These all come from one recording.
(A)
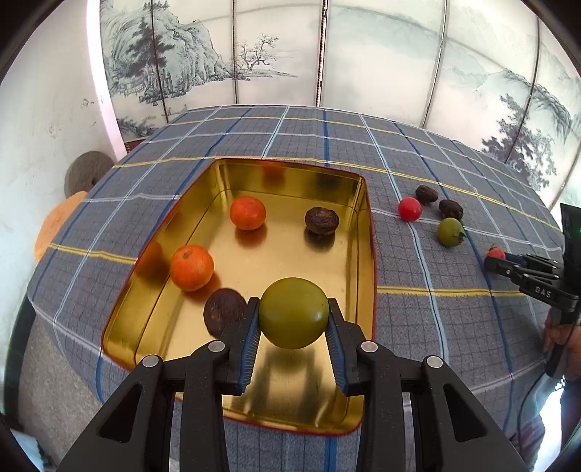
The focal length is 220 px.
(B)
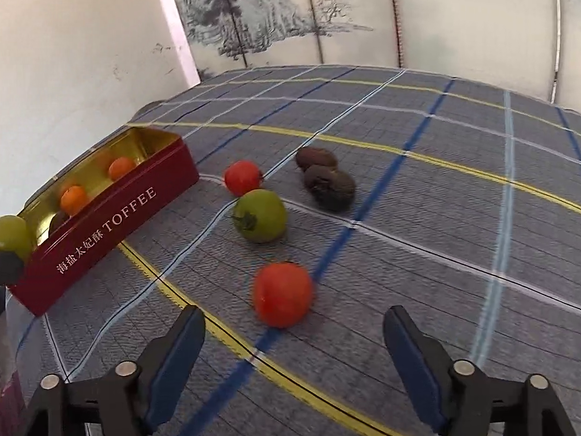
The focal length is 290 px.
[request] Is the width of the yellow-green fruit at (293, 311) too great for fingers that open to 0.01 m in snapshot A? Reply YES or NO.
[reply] YES
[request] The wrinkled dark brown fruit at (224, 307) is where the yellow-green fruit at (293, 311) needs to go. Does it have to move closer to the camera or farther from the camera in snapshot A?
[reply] farther
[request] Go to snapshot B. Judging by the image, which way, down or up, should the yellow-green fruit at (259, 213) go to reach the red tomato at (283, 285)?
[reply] down
